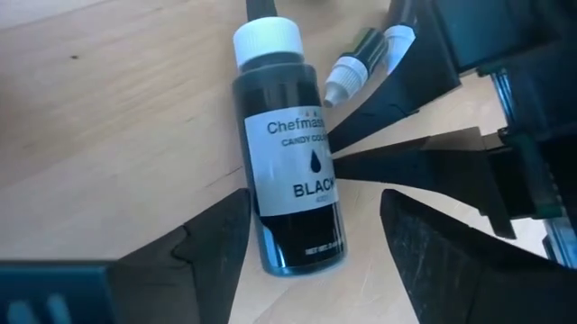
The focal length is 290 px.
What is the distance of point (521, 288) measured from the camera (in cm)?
5.0

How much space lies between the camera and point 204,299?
0.064m

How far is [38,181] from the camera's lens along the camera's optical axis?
9.9 centimetres

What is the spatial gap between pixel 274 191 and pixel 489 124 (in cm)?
18.0

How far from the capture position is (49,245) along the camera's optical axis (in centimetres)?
9.8

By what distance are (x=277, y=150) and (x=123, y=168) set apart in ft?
0.199

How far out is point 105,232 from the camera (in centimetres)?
10.5

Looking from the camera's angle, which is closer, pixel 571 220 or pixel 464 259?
pixel 464 259

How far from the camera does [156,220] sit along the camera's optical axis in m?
0.112

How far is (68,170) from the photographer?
103 mm

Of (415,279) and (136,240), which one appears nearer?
(415,279)

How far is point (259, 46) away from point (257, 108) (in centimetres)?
2.3

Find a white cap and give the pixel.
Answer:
(266, 40)

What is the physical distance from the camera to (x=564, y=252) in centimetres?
9.3

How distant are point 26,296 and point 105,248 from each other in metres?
0.080

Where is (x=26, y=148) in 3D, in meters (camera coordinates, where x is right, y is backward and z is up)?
(-0.089, -0.098, 0.005)

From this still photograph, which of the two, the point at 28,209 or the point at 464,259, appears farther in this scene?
the point at 28,209

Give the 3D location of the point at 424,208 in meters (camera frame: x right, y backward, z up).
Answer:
(0.043, -0.090, -0.014)
